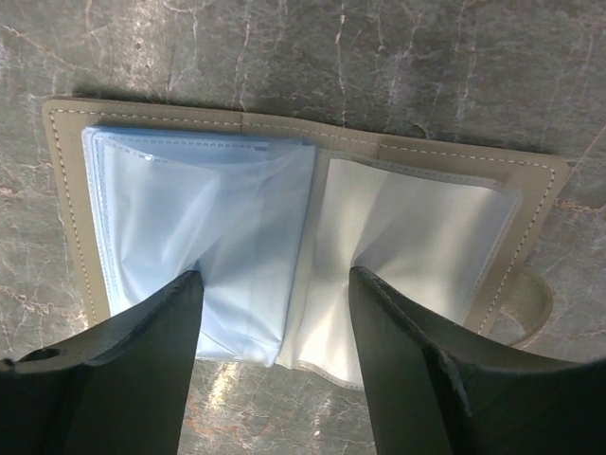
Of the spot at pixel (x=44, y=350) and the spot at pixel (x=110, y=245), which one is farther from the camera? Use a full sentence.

Of the spot at pixel (x=110, y=245) and the spot at pixel (x=44, y=350), the more distant from the viewpoint is the spot at pixel (x=110, y=245).

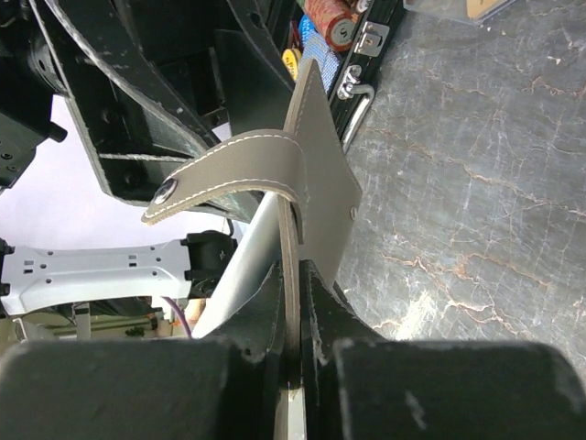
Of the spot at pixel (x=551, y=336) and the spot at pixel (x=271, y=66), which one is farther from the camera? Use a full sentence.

Of the spot at pixel (x=271, y=66) and the spot at pixel (x=551, y=336), the more distant from the viewpoint is the spot at pixel (x=551, y=336).

